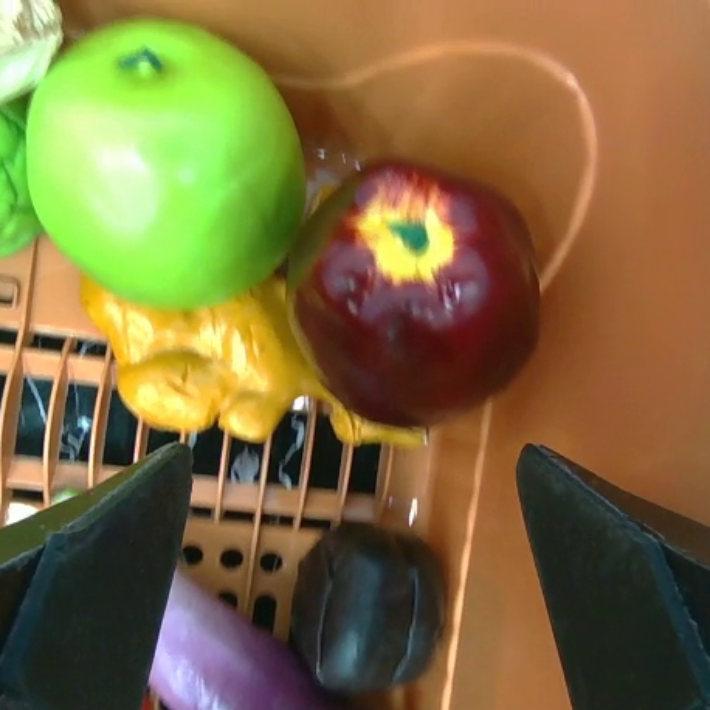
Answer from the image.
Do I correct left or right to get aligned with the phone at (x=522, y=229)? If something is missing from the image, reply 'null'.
null
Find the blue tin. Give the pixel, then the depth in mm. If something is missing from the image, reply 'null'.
null
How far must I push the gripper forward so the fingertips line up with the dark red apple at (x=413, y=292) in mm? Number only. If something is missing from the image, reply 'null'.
27
